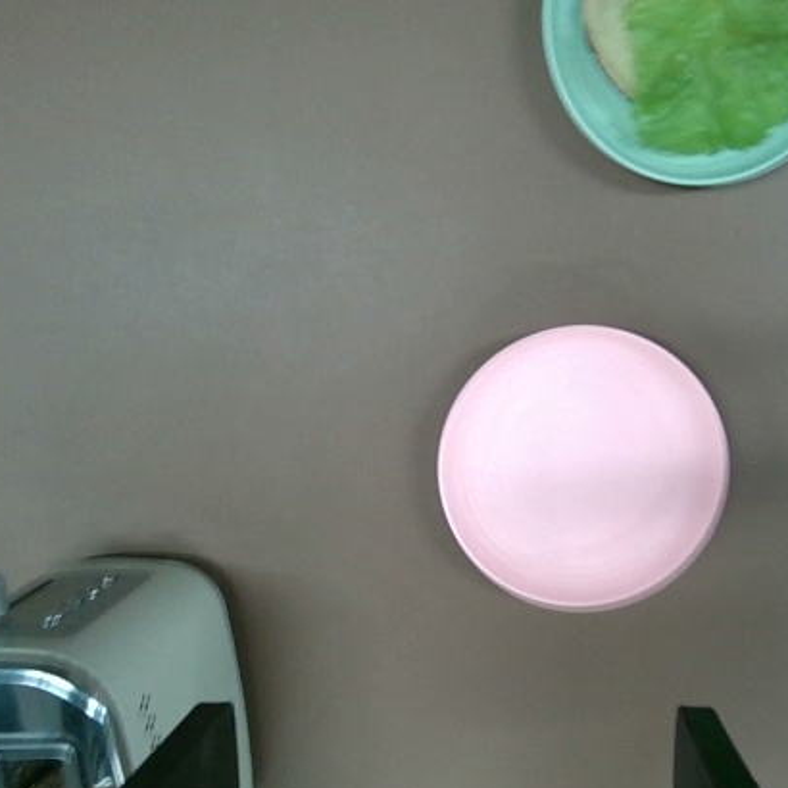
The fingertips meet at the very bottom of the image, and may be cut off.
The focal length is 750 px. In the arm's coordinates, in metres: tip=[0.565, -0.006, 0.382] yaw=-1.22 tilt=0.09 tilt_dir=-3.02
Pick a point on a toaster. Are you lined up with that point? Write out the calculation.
Toaster: pixel (27, 712)
Where the gripper would land: (498, 464)
Gap right in the picture ≈ -0.250 m
Gap up in the picture ≈ -0.101 m
Picture right, in the arm's axes = (cos(yaw), sin(yaw)) = (cos(-1.22), sin(-1.22)) = (0.344, -0.939)
Picture up, in the arm's axes = (-sin(yaw), cos(yaw)) = (0.939, 0.344)
Move = gap right · picture right + gap up · picture up = -0.250 · (0.344, -0.939) + (-0.101) · (0.939, 0.344) = (-0.181, 0.200) m
New position = tip + move = (0.565, -0.006) + (-0.181, 0.200) = (0.384, 0.194) m
Distance to move = √((-0.181)² + 0.200²) = 0.270 m
Lined up (within 0.02 m)? 0.270 ≥ 0.02, so no
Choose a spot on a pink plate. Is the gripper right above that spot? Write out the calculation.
Pink plate: pixel (583, 462)
Where the gripper would land: (498, 464)
Gap right in the picture ≈ 0.061 m
Gap up in the picture ≈ 0.000 m
Picture right, in the arm's axes = (cos(yaw), sin(yaw)) = (cos(-1.22), sin(-1.22)) = (0.344, -0.939)
Picture up, in the arm's axes = (-sin(yaw), cos(yaw)) = (0.939, 0.344)
Move = gap right · picture right + gap up · picture up = 0.061 · (0.344, -0.939) + 0.000 · (0.939, 0.344) = (0.021, -0.057) m
New position = tip + move = (0.565, -0.006) + (0.021, -0.057) = (0.586, -0.063) m
Distance to move = √(0.021² + (-0.057)²) = 0.061 m
Lined up (within 0.02 m)? 0.061 ≥ 0.02, so no
